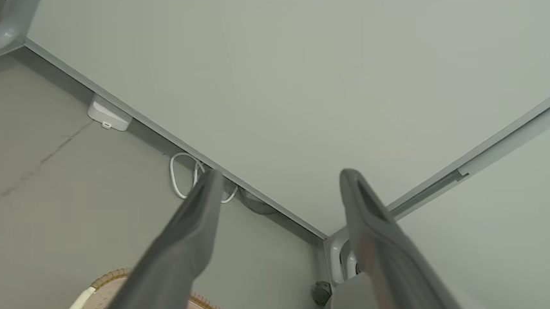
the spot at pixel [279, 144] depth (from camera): 78.8 centimeters
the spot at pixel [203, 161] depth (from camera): 82.5 centimeters
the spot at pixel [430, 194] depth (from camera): 85.6 centimeters
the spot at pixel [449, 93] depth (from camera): 68.6 centimeters
